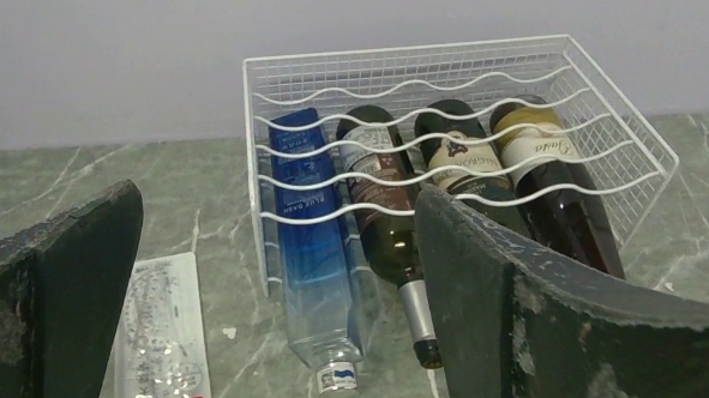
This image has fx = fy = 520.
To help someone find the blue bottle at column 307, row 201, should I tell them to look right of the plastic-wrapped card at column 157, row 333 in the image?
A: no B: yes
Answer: B
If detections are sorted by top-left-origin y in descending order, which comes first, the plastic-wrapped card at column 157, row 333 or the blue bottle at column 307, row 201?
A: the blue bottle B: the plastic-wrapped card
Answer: B
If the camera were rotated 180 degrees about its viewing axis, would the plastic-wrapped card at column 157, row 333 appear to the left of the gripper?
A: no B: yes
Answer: A
